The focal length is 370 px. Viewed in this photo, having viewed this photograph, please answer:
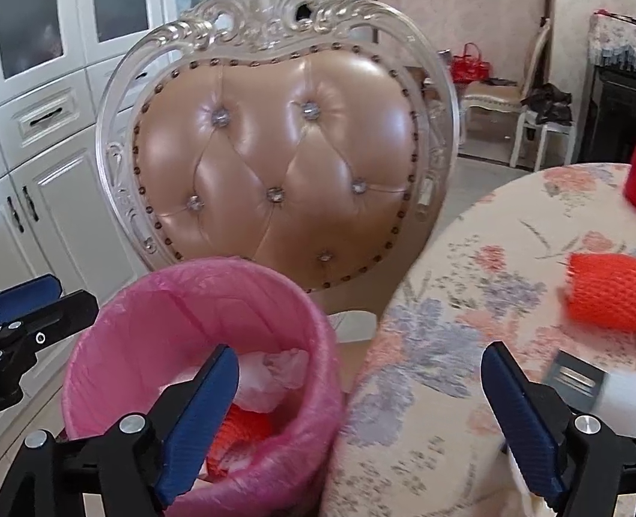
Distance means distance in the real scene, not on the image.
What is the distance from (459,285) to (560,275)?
0.126 m

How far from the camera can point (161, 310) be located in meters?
0.364

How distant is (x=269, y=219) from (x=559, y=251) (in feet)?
1.295

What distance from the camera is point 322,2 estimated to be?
0.443 m

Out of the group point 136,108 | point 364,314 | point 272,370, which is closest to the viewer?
point 272,370

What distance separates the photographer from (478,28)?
2.955 m

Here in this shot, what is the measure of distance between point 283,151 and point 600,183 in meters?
0.559

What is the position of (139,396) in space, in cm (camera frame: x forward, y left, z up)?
(35.4, 20.0, -15.0)

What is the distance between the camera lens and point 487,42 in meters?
2.993

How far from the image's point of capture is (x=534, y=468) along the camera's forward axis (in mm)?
67

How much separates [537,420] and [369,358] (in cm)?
23.8

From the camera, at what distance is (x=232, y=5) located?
435 mm

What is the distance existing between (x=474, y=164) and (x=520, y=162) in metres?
0.353

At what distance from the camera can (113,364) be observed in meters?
0.322

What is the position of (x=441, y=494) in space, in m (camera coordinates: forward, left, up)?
(0.200, -0.078, -0.158)

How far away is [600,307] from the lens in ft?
0.875

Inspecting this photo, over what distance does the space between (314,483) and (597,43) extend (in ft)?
7.982

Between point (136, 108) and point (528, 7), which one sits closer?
point (136, 108)

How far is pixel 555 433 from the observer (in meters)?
0.065

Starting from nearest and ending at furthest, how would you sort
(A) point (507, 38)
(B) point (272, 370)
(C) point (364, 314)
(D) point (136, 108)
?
(B) point (272, 370) → (D) point (136, 108) → (C) point (364, 314) → (A) point (507, 38)

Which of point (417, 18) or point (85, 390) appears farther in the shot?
point (417, 18)

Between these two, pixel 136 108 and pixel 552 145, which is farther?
pixel 552 145

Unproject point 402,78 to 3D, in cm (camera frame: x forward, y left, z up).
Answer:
(47.1, -11.4, 25.5)
